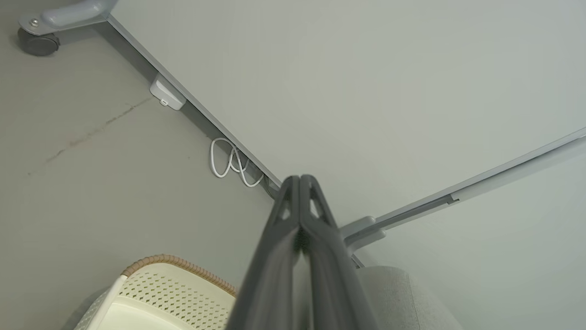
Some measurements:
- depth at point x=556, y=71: 0.564 m
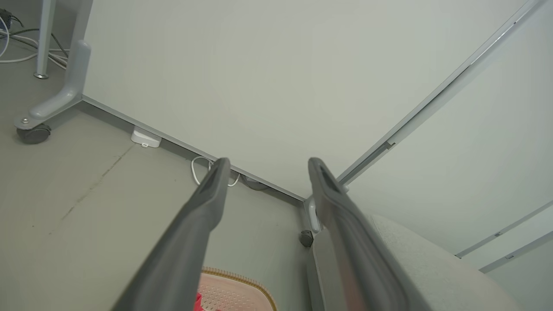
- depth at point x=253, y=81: 0.637 m
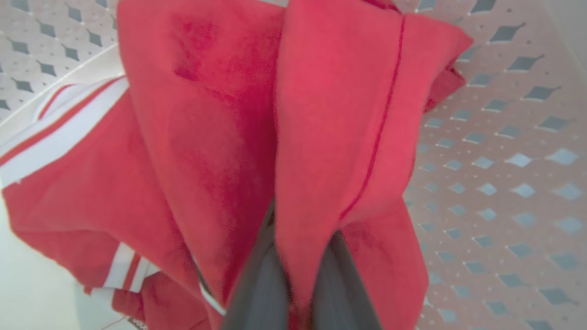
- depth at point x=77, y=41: 0.123 m
